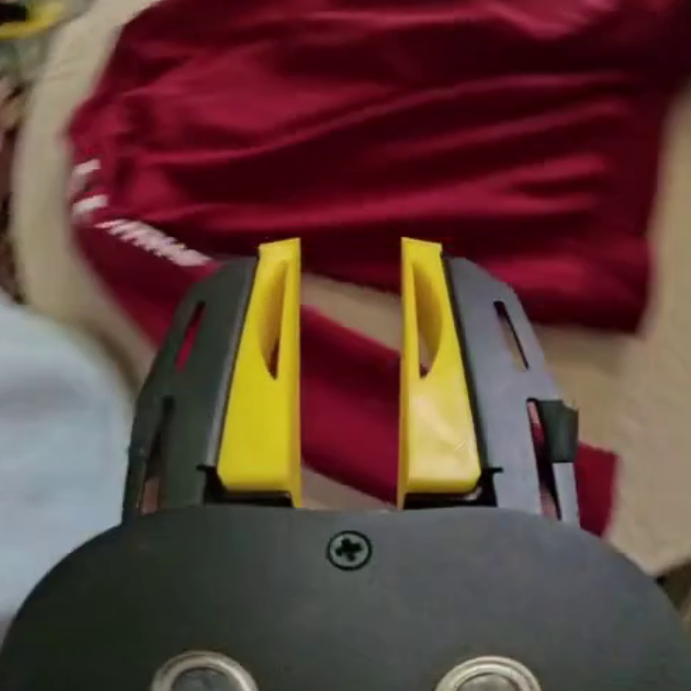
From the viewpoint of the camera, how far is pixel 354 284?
273 millimetres

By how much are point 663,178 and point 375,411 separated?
0.952 ft

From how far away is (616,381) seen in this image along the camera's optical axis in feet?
0.77

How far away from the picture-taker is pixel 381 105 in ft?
0.88

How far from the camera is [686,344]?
22.7 cm

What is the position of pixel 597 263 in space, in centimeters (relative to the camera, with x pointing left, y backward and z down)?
(-16.9, -22.9, -4.7)

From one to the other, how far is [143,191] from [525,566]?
34.9 centimetres

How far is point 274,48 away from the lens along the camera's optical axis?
29.1 cm

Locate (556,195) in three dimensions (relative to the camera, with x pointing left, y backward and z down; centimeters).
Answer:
(-15.1, -24.1, -9.9)

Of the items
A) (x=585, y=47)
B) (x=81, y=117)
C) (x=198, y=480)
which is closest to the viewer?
(x=198, y=480)

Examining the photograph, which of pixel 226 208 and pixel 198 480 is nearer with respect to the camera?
pixel 198 480

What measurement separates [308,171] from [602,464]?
29.2 cm

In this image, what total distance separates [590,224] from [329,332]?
195 millimetres

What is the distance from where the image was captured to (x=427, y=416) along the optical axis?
75 mm

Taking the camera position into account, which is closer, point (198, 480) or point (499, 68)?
point (198, 480)

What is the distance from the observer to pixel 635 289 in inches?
8.68

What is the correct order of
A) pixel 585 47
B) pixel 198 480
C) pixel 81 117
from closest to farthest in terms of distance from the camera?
pixel 198 480 → pixel 585 47 → pixel 81 117

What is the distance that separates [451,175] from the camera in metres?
0.26

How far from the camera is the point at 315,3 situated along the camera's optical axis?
282 mm

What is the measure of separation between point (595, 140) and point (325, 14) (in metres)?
0.27

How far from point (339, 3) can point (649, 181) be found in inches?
12.71

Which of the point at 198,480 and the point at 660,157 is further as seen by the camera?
the point at 660,157

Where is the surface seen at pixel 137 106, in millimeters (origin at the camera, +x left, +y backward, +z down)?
(208, -303, -221)
